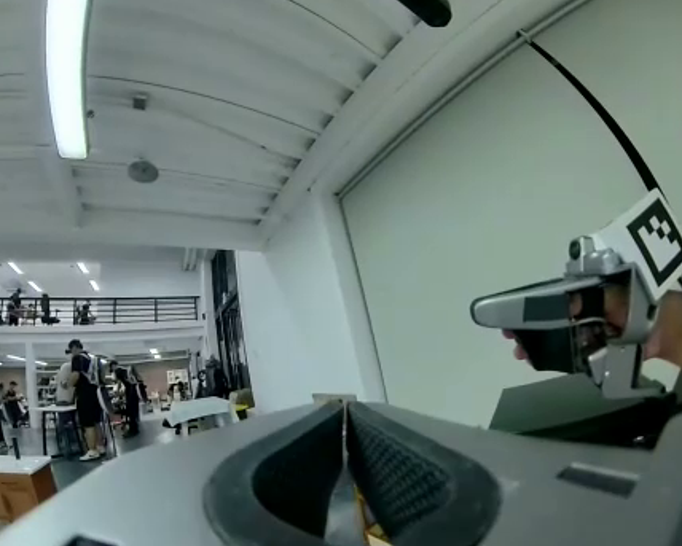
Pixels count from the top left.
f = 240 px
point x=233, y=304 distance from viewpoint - 497 cm
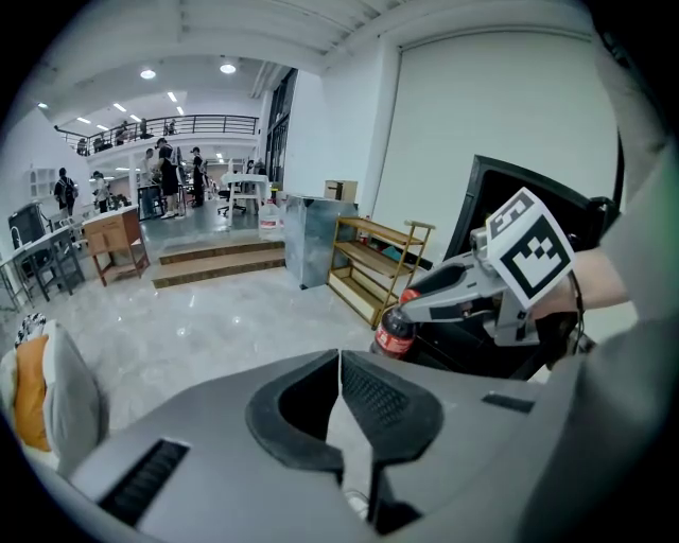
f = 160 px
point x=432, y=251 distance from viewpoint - 116 cm
